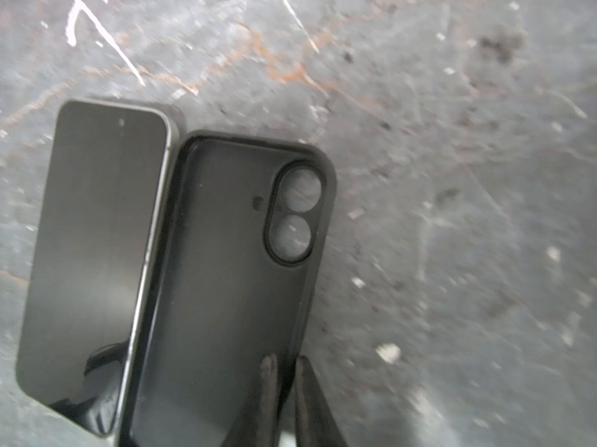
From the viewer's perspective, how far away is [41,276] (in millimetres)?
127

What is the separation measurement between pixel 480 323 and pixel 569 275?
0.031 m

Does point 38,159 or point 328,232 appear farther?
point 38,159

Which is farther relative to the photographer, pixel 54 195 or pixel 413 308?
pixel 54 195

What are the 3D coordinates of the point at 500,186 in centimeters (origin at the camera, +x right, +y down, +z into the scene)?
(7.2, -1.2, 9.4)

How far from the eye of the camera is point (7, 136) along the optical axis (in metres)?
0.137

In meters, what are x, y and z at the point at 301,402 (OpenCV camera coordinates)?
(0.001, 0.046, 0.070)

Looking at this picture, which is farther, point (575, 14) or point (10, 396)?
point (10, 396)

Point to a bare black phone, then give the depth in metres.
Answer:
(96, 251), 0.119 metres

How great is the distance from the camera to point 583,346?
0.088 m

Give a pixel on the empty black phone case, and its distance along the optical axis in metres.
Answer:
(221,289), 0.110 metres

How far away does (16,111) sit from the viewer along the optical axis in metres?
0.137

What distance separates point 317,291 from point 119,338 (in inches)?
3.81

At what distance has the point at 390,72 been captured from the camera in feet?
0.334

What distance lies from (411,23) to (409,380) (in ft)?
0.424

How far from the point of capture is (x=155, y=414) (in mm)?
115

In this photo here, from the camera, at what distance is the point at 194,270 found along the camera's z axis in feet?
0.368

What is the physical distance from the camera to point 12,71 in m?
0.138

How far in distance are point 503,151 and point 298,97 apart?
8.0 cm
